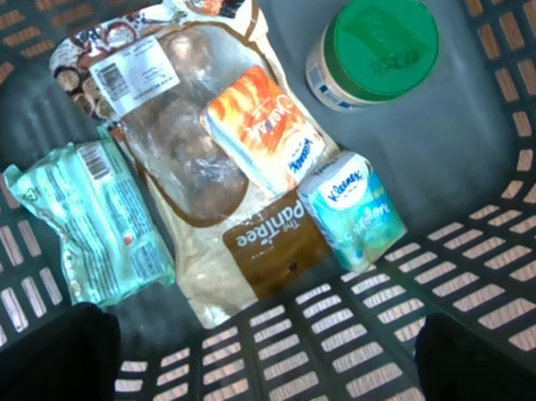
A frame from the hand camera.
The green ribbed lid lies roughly 0.213 m from the fingertips.
